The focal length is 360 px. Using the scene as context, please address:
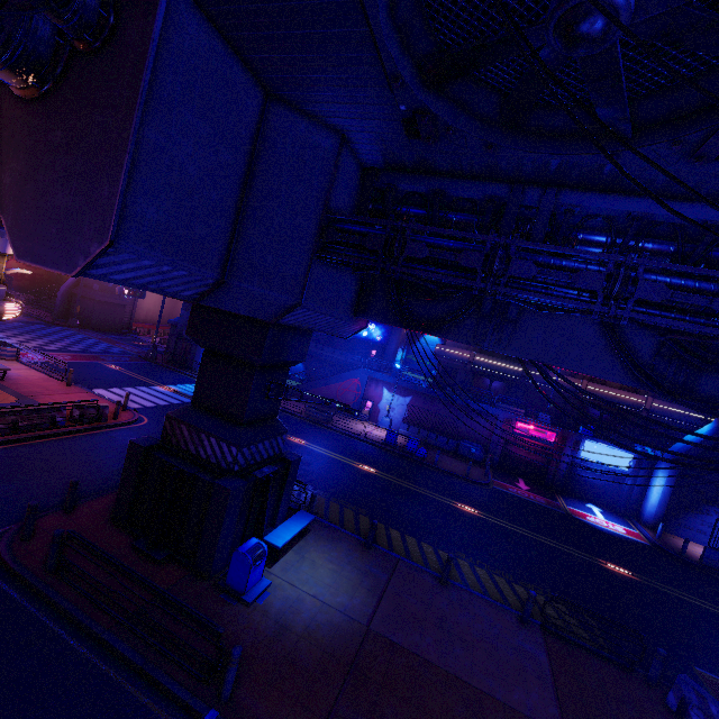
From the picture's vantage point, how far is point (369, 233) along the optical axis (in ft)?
31.4

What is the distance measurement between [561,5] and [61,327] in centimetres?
5047

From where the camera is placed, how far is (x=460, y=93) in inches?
231

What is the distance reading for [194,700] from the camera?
23.0 feet

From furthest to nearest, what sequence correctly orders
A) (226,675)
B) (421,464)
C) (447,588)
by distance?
(421,464) → (447,588) → (226,675)

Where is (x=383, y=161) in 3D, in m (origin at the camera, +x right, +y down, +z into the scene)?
(0.69, -5.70, 10.34)

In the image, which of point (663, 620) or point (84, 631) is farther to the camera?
point (663, 620)

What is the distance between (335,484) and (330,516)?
3.24 meters

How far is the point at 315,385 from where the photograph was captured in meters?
36.0

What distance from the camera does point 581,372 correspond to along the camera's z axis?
1105 cm

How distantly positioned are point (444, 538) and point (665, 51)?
1681 centimetres

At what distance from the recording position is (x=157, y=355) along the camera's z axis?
124 feet

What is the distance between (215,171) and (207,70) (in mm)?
1761

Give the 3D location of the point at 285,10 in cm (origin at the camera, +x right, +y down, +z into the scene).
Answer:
(-125, -593, 611)

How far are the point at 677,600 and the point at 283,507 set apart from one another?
60.6 ft

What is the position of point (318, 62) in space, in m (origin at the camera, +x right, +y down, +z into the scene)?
(-0.81, -5.88, 7.12)

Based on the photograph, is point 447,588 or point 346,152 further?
point 447,588

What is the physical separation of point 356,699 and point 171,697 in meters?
3.82

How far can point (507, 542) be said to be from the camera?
17.6m

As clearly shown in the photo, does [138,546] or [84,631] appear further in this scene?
[138,546]

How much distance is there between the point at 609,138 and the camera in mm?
5668

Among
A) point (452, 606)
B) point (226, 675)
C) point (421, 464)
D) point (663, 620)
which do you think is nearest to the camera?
point (226, 675)

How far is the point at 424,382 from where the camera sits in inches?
1308
